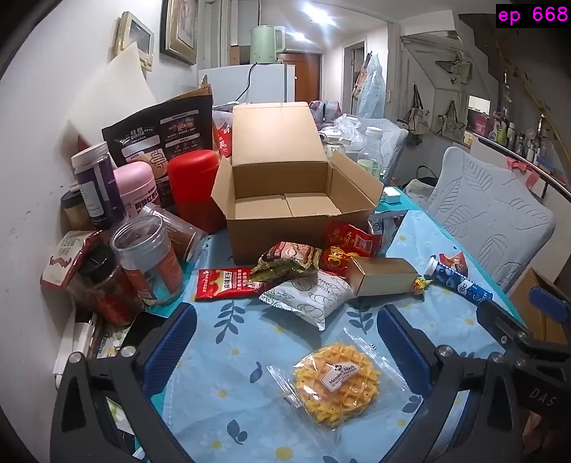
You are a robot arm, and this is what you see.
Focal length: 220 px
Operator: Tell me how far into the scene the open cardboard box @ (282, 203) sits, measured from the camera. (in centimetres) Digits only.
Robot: 49.6
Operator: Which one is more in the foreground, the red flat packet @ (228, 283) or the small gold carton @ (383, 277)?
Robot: small gold carton
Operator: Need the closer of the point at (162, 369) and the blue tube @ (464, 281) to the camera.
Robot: point at (162, 369)
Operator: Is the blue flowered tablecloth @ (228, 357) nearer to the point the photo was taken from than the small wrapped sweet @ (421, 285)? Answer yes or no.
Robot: Yes
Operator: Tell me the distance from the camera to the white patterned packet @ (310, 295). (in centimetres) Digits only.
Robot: 24.6
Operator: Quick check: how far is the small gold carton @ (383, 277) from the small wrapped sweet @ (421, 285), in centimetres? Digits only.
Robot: 7.7
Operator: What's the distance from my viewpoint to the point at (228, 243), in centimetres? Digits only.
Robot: 38.7
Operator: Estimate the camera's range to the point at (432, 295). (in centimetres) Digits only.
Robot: 28.1
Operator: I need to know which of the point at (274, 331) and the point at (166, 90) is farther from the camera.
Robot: point at (166, 90)
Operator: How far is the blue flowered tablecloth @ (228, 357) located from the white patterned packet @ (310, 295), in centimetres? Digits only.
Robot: 12.0
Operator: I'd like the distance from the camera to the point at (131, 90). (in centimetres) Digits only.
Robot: 35.3
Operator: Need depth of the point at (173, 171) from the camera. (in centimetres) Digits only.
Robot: 33.2
